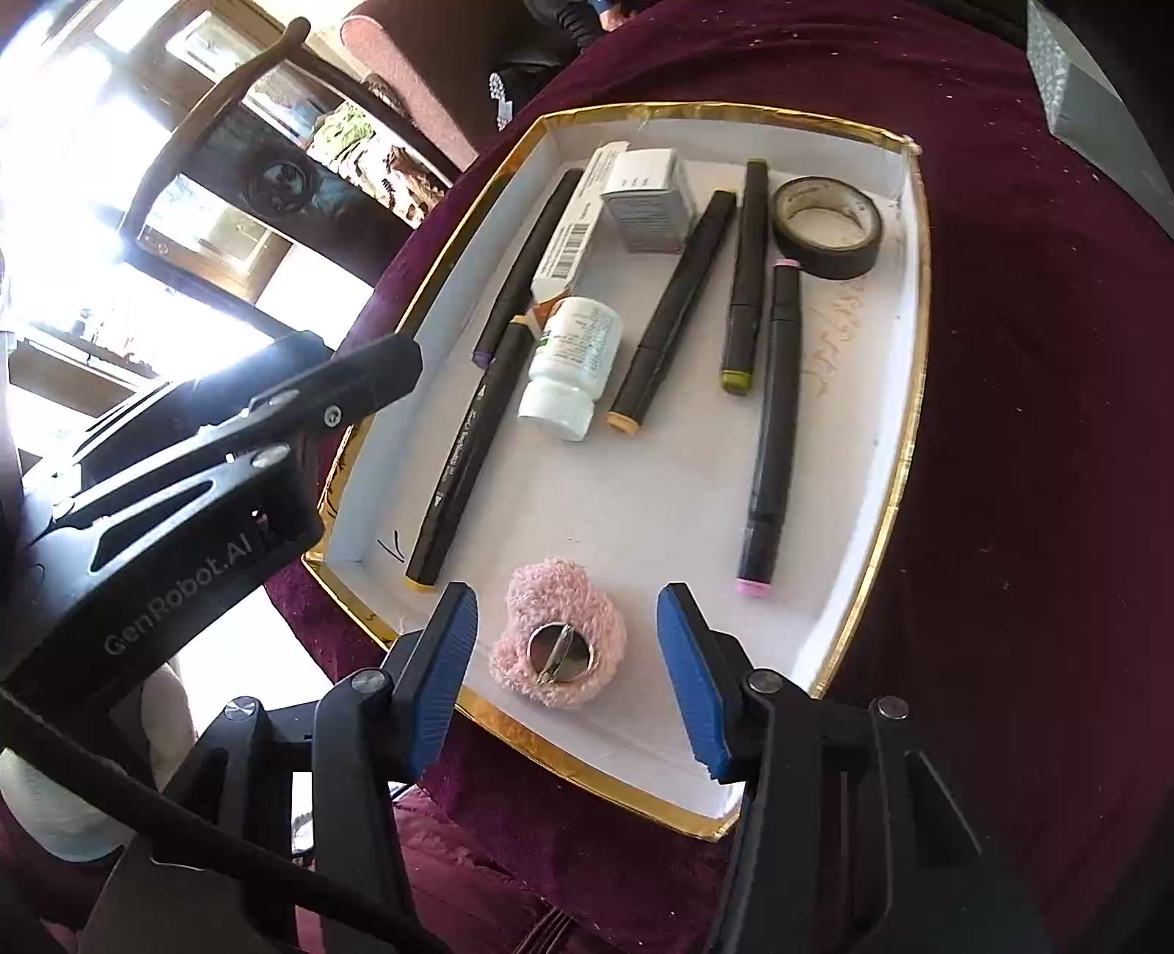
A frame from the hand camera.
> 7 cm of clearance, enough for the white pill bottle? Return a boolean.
True
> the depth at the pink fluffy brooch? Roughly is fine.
I'd say 15 cm.
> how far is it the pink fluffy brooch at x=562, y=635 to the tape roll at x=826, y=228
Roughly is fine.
The distance is about 21 cm.
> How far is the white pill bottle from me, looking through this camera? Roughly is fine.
Depth: 17 cm.
